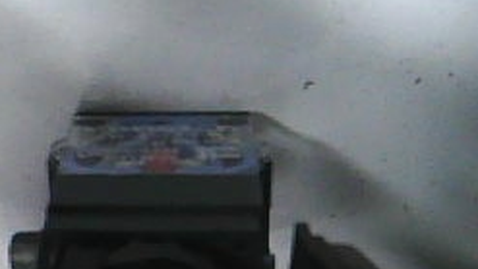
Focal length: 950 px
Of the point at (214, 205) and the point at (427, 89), the point at (427, 89) is lower.
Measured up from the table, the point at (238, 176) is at 3.8cm.
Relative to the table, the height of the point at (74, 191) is 3.9cm.
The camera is 15.8cm above the table.
